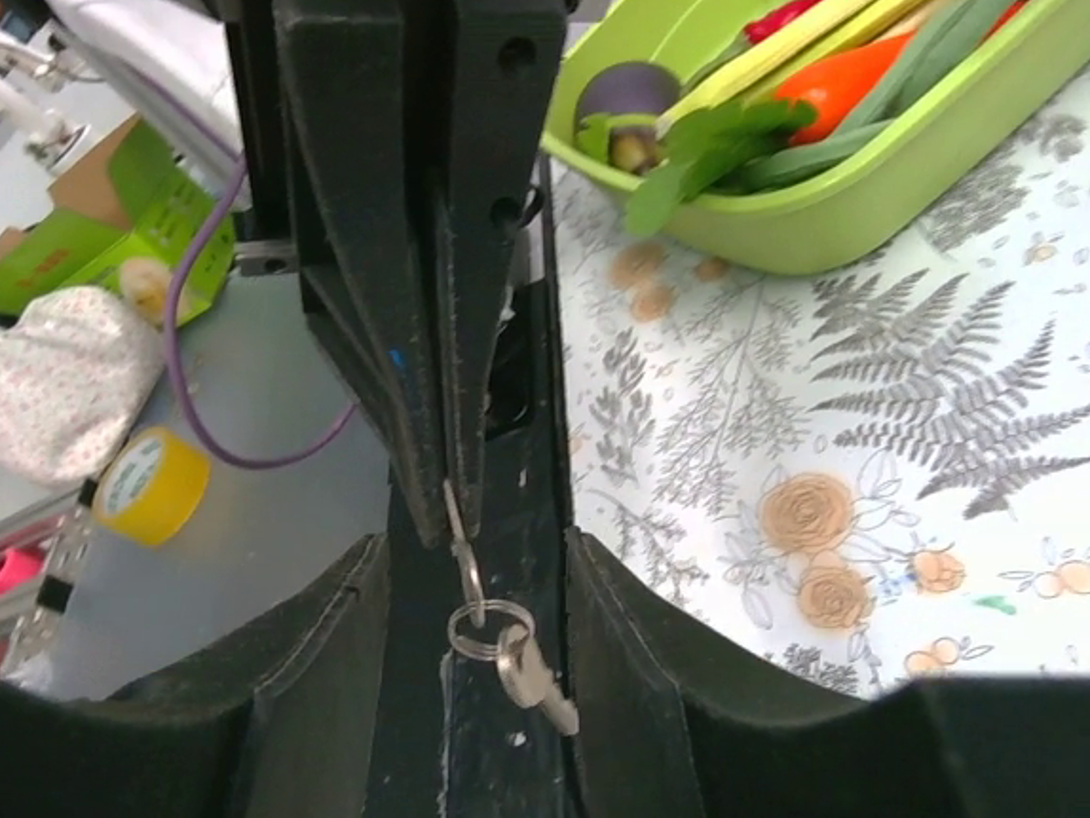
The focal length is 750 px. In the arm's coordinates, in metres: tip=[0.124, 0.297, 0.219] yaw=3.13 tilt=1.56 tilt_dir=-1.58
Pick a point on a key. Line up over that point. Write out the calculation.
Key: at (519, 665)
Where the gripper would land: (768, 789)
Offset right in the image ≈ -0.014 m
Offset up in the image ≈ -0.006 m (as if seen from straight overhead; perspective puts the point's pixel above the landing spot)
Image right, in the arm's axes = (cos(yaw), sin(yaw)) = (cos(3.13), sin(3.13)) = (-1.000, 0.012)
Image up, in the arm's axes = (-sin(yaw), cos(yaw)) = (-0.012, -1.000)
Move = offset right * image right + offset up * image up = -0.014 * (-1.000, 0.012) + (-0.006) * (-0.012, -1.000) = (0.014, 0.006) m
Goal = tip + move = (0.124, 0.297) + (0.014, 0.006) = (0.138, 0.303) m
Length of the move = sqrt(0.014^2 + 0.006^2) = 0.015 m
Already lined up (within 0.02 m)? 0.015 < 0.02, so yes
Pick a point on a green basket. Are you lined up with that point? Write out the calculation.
Green basket: at (808, 228)
Where the gripper would land: (768, 789)
Offset right in the image ≈ 0.089 m
Offset up in the image ≈ 0.223 m
Image right, in the arm's axes = (cos(yaw), sin(yaw)) = (cos(3.13), sin(3.13)) = (-1.000, 0.012)
Image up, in the arm's axes = (-sin(yaw), cos(yaw)) = (-0.012, -1.000)
Move = offset right * image right + offset up * image up = 0.089 * (-1.000, 0.012) + 0.223 * (-0.012, -1.000) = (-0.092, -0.222) m
Goal = tip + move = (0.124, 0.297) + (-0.092, -0.222) = (0.032, 0.075) m
Length of the move = sqrt((-0.092)^2 + (-0.222)^2) = 0.240 m
Lined up (within 0.02 m)? 0.240 >= 0.02, so no
